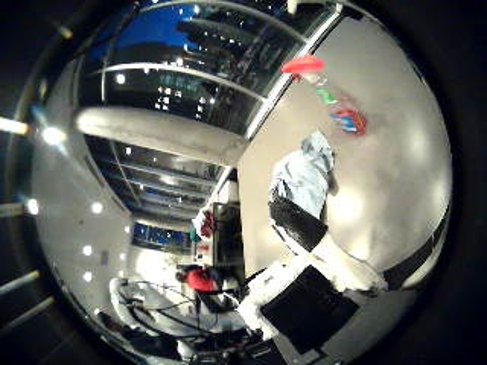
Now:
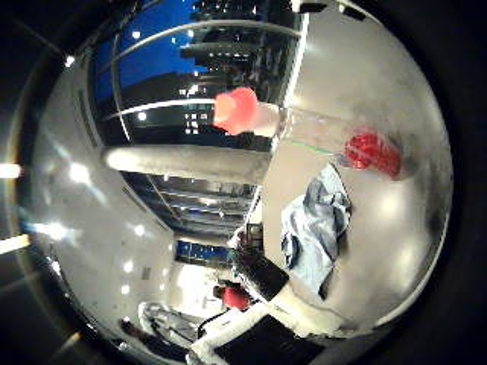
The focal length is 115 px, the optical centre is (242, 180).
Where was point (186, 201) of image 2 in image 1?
[147, 178]
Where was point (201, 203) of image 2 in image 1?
[162, 181]
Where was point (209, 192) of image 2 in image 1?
[172, 170]
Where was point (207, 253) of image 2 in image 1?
[164, 237]
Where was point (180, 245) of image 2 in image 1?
[136, 228]
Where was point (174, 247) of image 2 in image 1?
[131, 229]
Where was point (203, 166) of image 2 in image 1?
[177, 137]
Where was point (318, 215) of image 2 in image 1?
[314, 155]
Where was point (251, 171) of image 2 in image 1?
[225, 149]
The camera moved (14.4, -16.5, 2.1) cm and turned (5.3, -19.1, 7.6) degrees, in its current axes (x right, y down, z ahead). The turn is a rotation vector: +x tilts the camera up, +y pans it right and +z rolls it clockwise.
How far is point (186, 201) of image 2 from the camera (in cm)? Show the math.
In image 1: (147, 178)
Lens distortion: too large to triangulate
Estimated depth ≈ 411.6 cm
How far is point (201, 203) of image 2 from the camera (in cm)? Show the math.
In image 1: (162, 181)
Lens distortion: too large to triangulate
Estimated depth ≈ 422.3 cm
